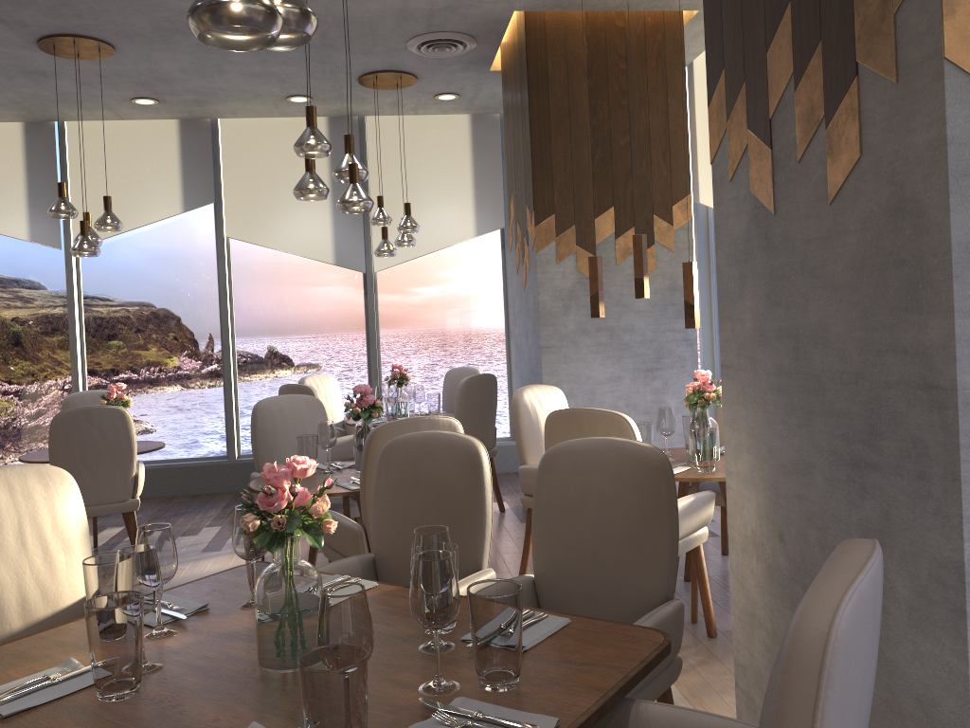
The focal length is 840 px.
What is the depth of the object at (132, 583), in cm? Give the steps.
Edges: (143, 544), (144, 673)
Real size ≈ 25.7 cm
Size in the image = √((144 - 143)² + (673 - 544)²) = 129 px
Depth = focal length · real size / size in the image = 840 · 25.7 / 129 = 167.3 cm
